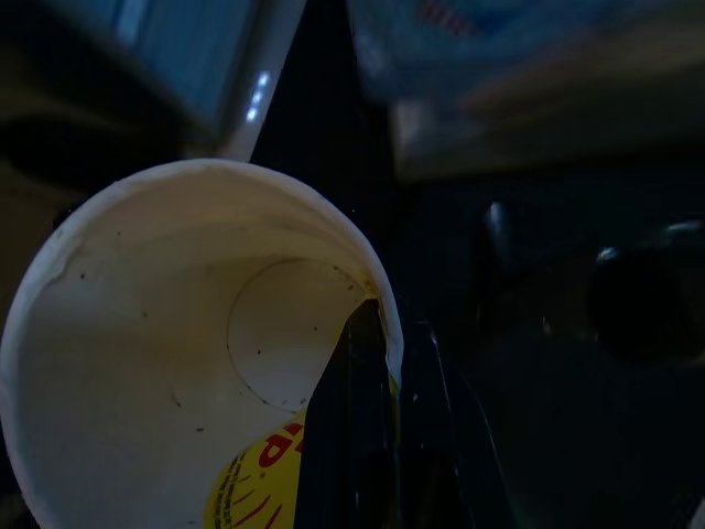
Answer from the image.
Q: Which is nearest the camera out of the surface at (x=251, y=312) and the surface at (x=153, y=412)?
(a) the surface at (x=153, y=412) (b) the surface at (x=251, y=312)
A: (a)
Q: Quick one: depth of the surface at (x=129, y=432)?
(a) 4.3 in (b) 6.7 in
A: (a)
Q: Let me know how far beyond the surface at (x=252, y=485) the surface at (x=241, y=289) sits along the viewing direction.
(a) 1.7 in (b) 1.0 in
A: (a)
Q: Estimate the distance from the camera to the surface at (x=235, y=302).
(a) 5.7 in (b) 3.3 in
A: (a)
Q: How far would I have to move to get from the surface at (x=225, y=424) to the surface at (x=252, y=485) in a straight line?
(a) 1.4 in (b) 2.8 in
A: (a)
Q: If I'm looking through this camera, how far away is the surface at (x=225, y=424)?
(a) 16.4 in (b) 5.3 in (c) 9.3 in
A: (b)
Q: What's the length of the vector from the surface at (x=129, y=432) to the surface at (x=241, y=289)?
(a) 0.6 in (b) 2.1 in (c) 1.1 in
A: (b)
Q: how far is it the surface at (x=251, y=312) to the surface at (x=153, y=412)
(a) 0.4 in (b) 0.8 in (c) 3.2 in (d) 1.6 in
A: (d)
